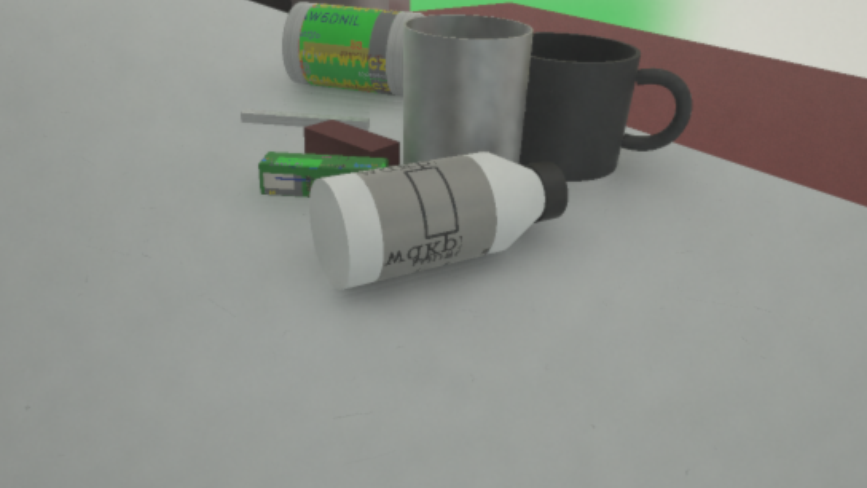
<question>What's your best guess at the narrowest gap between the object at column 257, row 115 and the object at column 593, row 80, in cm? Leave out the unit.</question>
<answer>10</answer>
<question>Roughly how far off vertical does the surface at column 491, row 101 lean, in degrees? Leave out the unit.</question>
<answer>1</answer>
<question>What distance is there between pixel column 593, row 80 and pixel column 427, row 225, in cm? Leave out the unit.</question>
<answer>16</answer>
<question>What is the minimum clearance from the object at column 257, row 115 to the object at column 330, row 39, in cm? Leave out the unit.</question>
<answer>6</answer>
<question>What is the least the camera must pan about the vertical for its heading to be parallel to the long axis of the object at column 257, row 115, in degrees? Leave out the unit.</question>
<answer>84</answer>
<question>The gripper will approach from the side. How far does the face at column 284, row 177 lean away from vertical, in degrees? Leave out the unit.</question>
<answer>0</answer>
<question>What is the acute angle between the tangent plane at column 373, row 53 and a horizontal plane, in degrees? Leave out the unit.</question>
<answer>80</answer>
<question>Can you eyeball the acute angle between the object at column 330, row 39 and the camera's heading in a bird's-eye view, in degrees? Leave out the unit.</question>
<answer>74</answer>
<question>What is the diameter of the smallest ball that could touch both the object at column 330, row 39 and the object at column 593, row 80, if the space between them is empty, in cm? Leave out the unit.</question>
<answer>8</answer>
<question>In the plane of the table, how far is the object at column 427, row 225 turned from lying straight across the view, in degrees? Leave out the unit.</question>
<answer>28</answer>
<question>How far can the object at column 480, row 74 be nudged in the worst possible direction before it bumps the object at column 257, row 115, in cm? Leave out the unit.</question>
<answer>9</answer>
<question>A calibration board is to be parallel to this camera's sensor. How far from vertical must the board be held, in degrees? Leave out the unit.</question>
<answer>28</answer>
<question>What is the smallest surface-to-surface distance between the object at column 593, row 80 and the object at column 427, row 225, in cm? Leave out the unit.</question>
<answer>6</answer>
